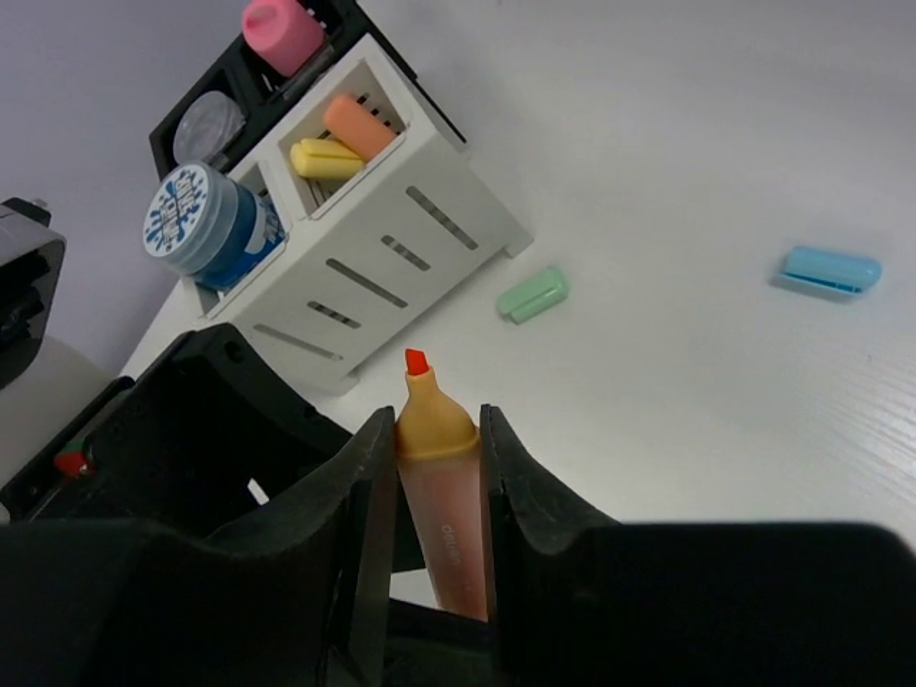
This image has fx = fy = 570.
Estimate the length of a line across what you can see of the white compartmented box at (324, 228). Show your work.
True span ≈ 14.9 cm
Opposite edges: (255, 148), (407, 323)
Span in the image = √((407 − 255)² + (323 − 148)²) = 232 px
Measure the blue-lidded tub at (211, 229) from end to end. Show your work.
True span ≈ 7.3 cm
Opposite edges: (155, 197), (259, 260)
Span in the image = √((259 − 155)² + (260 − 197)²) = 122 px
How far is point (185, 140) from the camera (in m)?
0.40
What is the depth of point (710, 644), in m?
0.03
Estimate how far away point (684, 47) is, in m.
0.38
